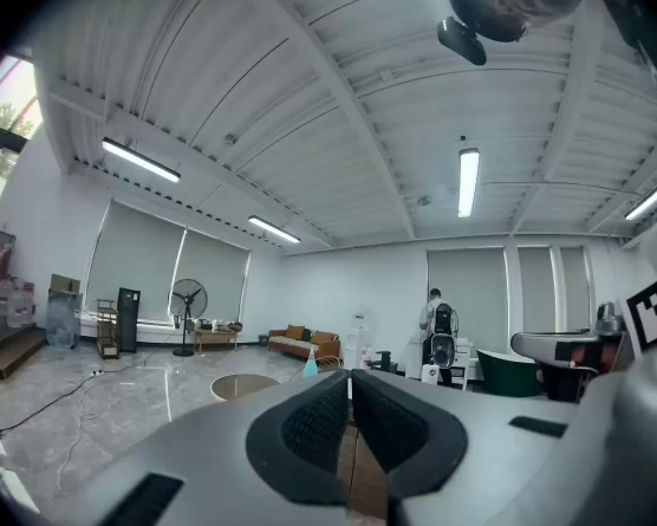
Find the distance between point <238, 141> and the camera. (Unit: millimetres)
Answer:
1713 mm
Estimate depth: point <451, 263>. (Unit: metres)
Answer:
2.867 m
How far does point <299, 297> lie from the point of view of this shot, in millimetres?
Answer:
4491 mm
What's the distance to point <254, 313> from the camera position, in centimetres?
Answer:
434.5 cm
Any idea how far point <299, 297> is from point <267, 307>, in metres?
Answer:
0.995 m
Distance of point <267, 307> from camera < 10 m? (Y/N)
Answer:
Y
